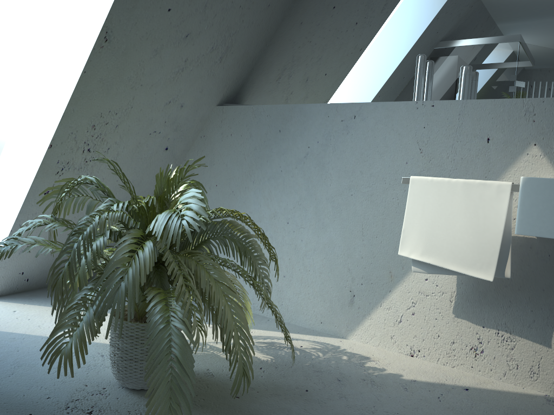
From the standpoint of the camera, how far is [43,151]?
7.78 feet

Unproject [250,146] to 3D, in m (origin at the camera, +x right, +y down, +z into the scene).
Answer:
(-0.15, -0.36, 2.82)

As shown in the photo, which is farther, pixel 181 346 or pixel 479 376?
pixel 479 376

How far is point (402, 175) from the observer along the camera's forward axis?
91.2 inches

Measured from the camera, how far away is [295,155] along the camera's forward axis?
2654 millimetres

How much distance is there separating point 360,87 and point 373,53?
0.18 meters

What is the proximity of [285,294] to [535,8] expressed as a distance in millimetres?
1847

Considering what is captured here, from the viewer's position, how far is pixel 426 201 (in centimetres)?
205

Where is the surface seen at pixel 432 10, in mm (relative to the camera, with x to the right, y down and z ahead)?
(753, -958, 2330)

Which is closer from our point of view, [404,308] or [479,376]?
[479,376]

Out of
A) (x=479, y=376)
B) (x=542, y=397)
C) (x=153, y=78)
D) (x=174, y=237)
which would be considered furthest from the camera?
(x=153, y=78)

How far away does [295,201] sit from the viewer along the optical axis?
2664mm

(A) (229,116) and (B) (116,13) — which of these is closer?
(B) (116,13)

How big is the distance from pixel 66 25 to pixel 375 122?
1533 mm

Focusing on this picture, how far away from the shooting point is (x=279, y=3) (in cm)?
270

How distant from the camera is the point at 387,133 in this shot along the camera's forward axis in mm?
2352

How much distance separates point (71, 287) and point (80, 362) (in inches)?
25.0

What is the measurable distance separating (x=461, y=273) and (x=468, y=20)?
1.18m

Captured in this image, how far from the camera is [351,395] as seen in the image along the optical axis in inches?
74.1

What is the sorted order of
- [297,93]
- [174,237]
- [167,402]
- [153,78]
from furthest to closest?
1. [297,93]
2. [153,78]
3. [174,237]
4. [167,402]

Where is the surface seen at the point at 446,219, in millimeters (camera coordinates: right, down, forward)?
(708, 51, 2009)

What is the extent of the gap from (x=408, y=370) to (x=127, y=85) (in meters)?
1.91

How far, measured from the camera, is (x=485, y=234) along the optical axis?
193 centimetres
